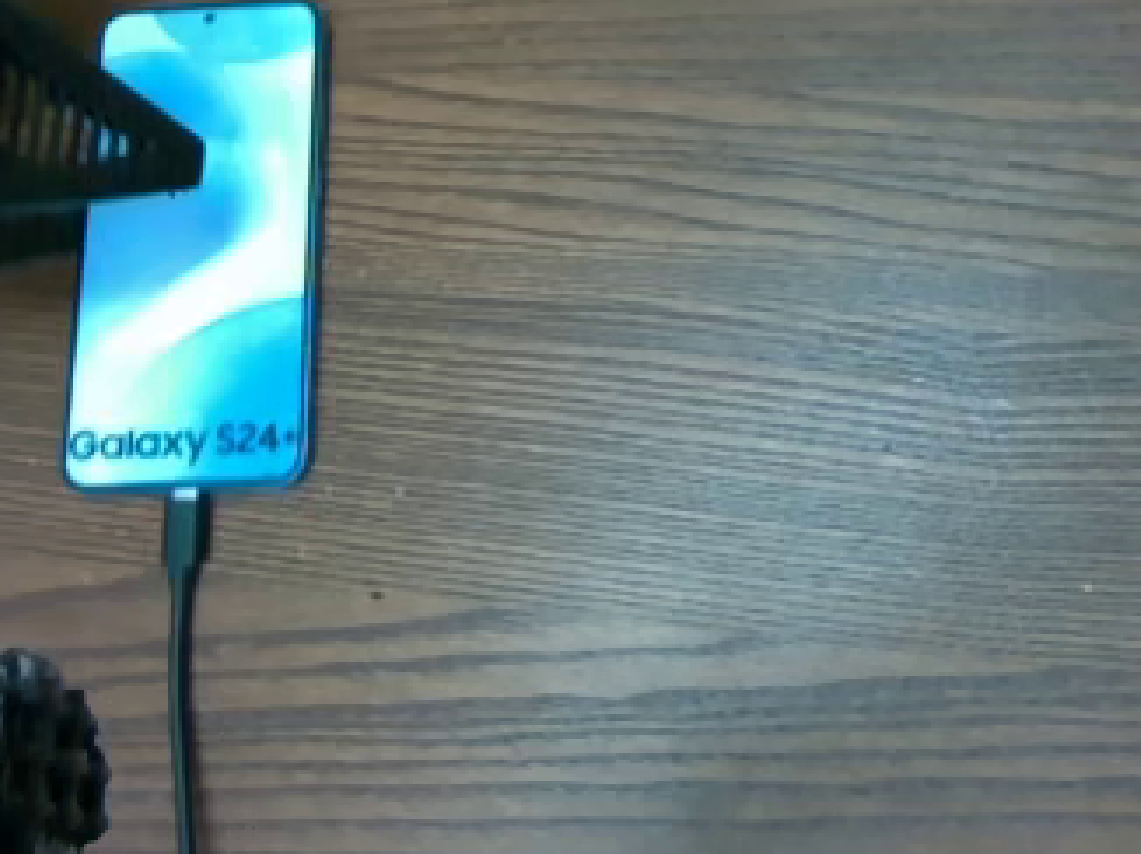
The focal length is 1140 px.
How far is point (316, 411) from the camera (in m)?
0.346
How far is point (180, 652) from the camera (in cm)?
33.1
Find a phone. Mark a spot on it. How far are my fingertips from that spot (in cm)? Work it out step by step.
Where the fingertips would meet: at (659, 723), depth ≈ 9.5 cm
Phone: at (201, 260), depth ≈ 35.4 cm
Forward = object depth − fingertip depth = 35.4 − 9.5 = 25.9 cm
Right of the fingertips ≈ -14.4 cm
Down from the fingertips ≈ -4.9 cm
Straight-line distance = √(forward² + right² + down²) = √(25.9² + (-14.4)² + (-4.9)²) = 30.0 cm
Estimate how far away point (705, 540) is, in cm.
32.3
